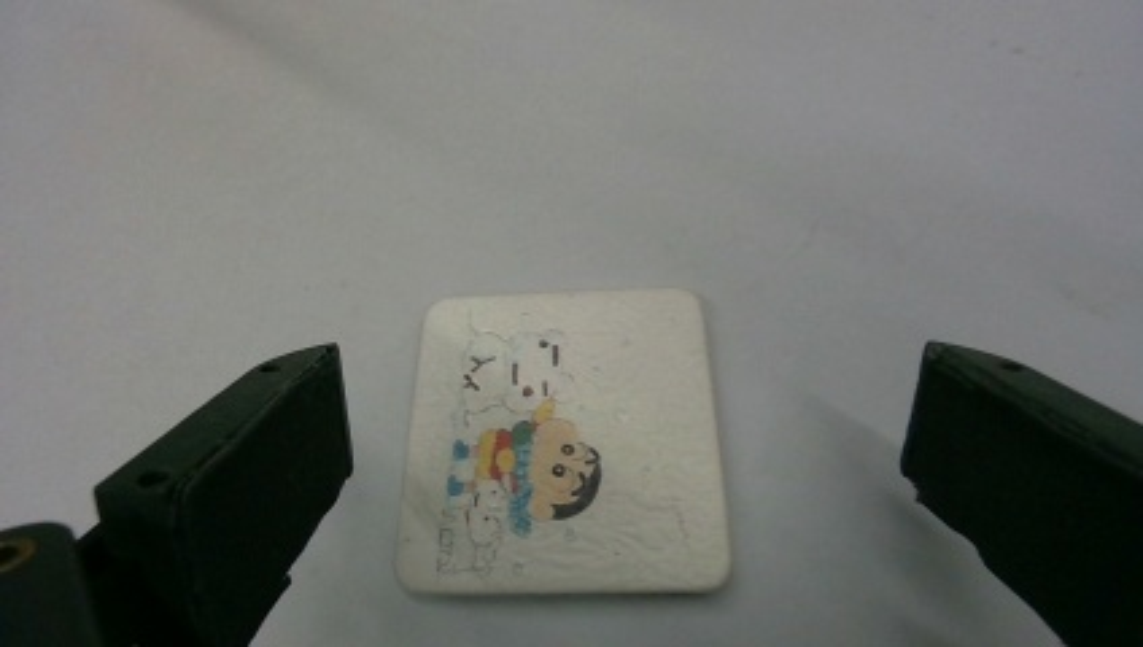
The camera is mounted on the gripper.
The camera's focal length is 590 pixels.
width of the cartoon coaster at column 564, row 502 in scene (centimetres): 5.8
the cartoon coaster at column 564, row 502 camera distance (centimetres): 10.6
